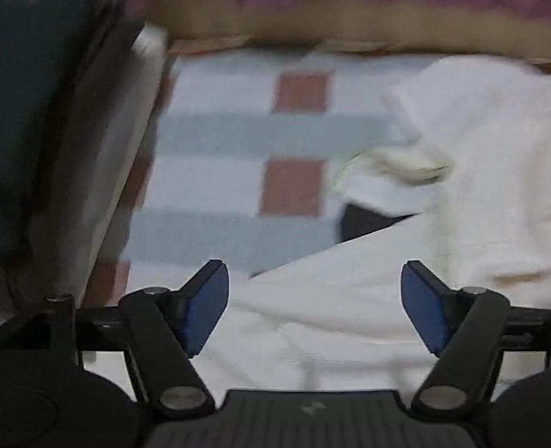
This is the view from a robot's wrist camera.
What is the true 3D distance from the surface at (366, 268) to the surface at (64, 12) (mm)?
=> 400
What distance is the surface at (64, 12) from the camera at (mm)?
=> 369
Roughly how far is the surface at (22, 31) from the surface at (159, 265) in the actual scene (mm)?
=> 283
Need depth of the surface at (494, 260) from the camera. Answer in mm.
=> 413
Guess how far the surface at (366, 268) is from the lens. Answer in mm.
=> 441
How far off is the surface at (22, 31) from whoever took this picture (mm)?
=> 350
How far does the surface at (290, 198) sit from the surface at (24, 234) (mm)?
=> 277
